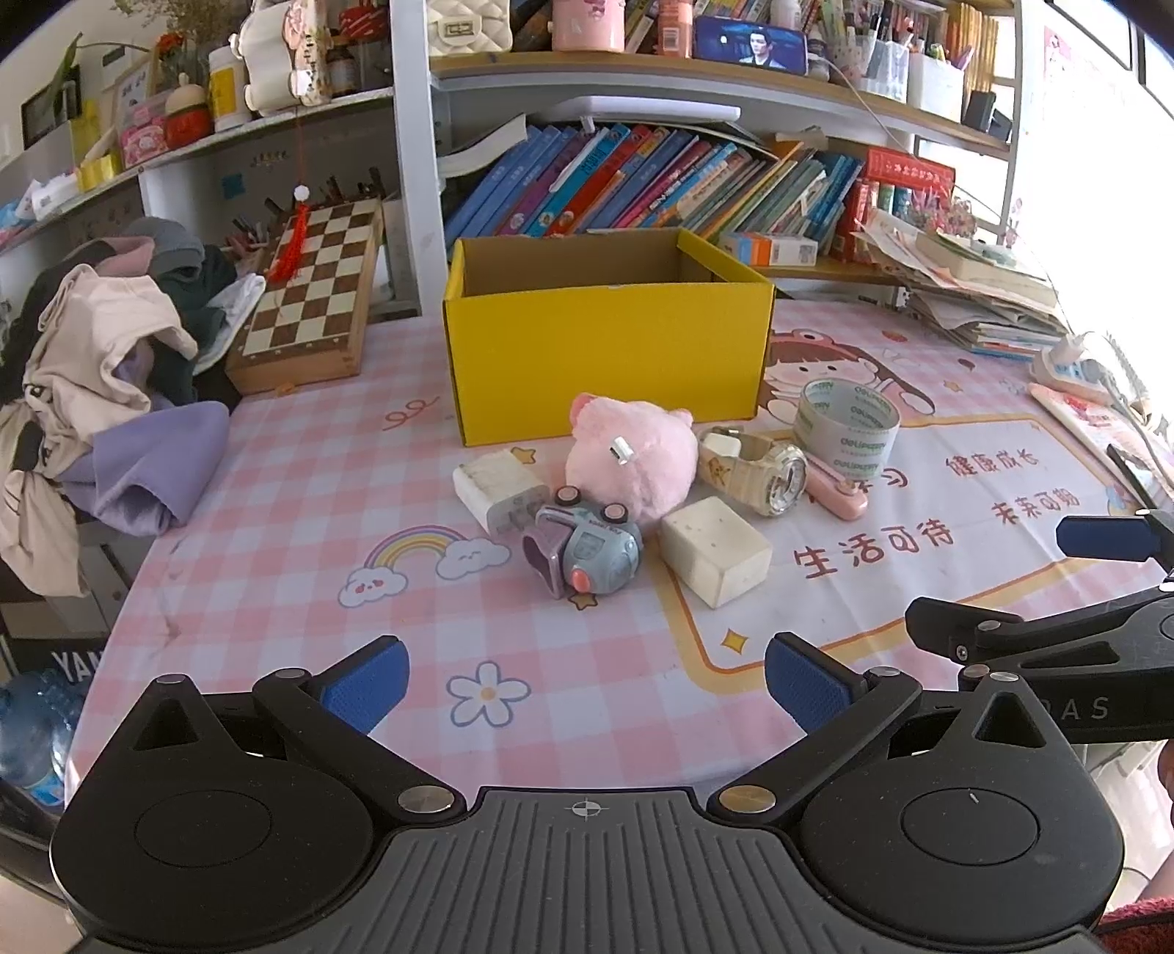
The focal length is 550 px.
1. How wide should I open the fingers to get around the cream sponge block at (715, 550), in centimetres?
6.1 cm
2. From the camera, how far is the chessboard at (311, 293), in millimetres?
502 mm
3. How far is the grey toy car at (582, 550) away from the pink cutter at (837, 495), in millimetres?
181 mm
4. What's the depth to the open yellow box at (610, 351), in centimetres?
37.3 cm
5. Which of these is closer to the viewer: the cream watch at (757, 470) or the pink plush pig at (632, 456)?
The pink plush pig
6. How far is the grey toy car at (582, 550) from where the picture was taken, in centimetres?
27.3 cm
